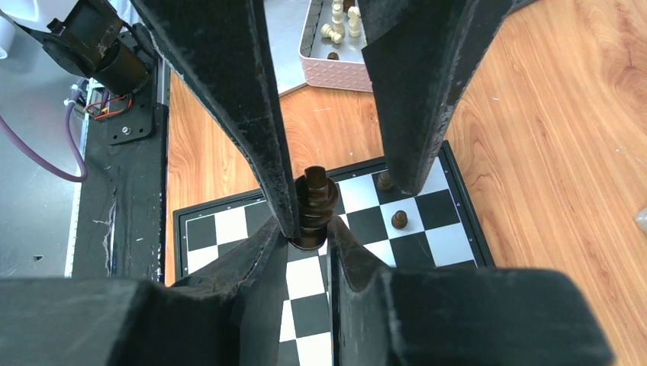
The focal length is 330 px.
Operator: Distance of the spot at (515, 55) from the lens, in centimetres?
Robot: 38.2cm
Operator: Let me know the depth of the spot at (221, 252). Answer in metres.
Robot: 0.351m
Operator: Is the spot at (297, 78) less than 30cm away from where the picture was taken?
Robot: No
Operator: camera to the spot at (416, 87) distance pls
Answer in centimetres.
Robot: 9.4cm
